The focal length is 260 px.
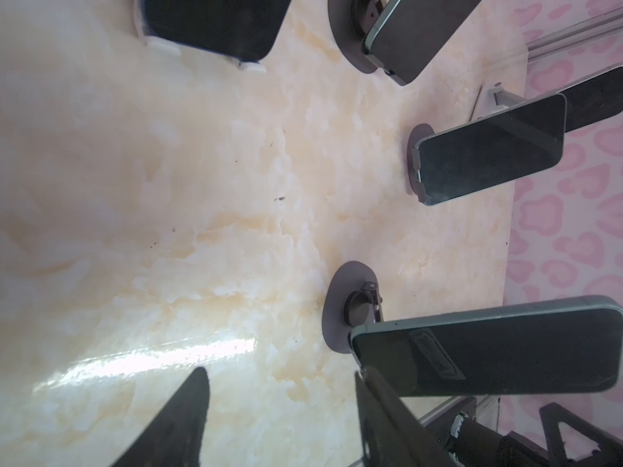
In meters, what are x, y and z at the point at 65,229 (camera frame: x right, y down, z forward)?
(-0.113, -0.002, 0.108)

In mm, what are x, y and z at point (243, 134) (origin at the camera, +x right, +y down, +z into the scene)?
(-46, -61, 169)

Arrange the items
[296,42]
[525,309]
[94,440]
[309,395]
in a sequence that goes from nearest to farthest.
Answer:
1. [94,440]
2. [525,309]
3. [296,42]
4. [309,395]

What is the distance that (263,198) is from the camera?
0.183m

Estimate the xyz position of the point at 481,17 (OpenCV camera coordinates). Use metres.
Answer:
(0.274, -0.329, 0.461)

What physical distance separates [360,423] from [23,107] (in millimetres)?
179

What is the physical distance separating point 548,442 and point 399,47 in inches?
13.36

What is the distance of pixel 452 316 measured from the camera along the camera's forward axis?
179 mm

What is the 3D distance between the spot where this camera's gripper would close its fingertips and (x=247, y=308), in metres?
0.092

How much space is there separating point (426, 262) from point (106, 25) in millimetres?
378

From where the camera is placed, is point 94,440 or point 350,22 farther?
point 350,22

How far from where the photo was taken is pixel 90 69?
0.366 ft

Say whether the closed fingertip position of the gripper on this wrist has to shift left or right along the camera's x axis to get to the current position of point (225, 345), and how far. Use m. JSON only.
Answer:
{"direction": "left", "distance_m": 0.046}

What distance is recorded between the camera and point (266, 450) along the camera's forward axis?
7.76 inches

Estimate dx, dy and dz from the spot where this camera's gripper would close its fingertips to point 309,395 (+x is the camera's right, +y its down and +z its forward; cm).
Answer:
(0.9, 8.0, 13.4)

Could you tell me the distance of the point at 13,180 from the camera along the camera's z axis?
0.095m

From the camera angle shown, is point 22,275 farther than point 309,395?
No

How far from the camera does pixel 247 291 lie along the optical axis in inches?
7.00

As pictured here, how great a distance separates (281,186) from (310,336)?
0.393ft

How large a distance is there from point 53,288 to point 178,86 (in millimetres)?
114

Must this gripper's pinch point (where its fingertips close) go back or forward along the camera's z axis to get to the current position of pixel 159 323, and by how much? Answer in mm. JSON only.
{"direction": "forward", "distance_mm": 45}

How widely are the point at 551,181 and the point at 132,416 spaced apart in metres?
0.878

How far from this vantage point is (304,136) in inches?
8.13

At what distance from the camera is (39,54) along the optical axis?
0.099 metres

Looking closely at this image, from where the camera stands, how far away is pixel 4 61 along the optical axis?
0.092 meters

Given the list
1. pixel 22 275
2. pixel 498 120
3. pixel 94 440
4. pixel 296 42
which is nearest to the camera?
pixel 22 275
